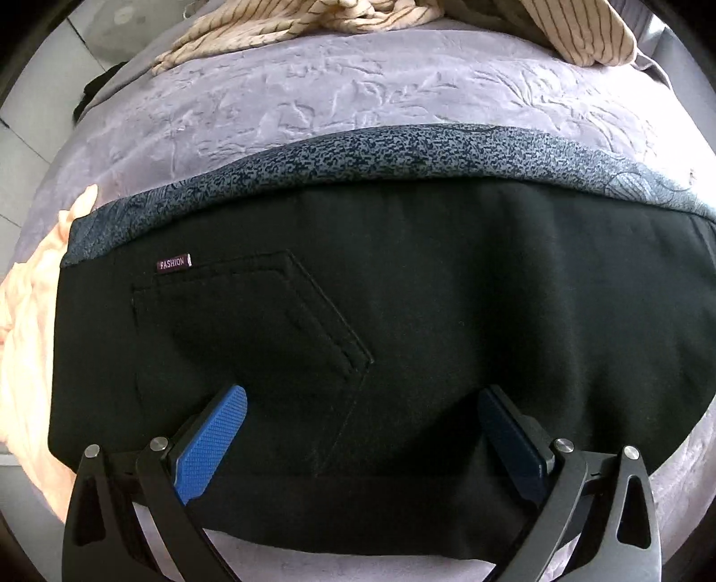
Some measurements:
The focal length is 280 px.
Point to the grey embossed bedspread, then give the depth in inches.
(x=314, y=103), 5.3 in

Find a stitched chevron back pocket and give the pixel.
(x=259, y=336)

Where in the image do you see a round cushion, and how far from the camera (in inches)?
This photo doesn't show any round cushion.

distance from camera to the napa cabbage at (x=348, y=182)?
This image doesn't seem to have a napa cabbage in it.

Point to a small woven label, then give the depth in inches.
(x=174, y=262), 3.8 in

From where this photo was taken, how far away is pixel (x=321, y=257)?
3.7 in

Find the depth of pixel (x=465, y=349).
3.6 in

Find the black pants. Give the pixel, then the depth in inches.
(x=403, y=336), 3.6 in

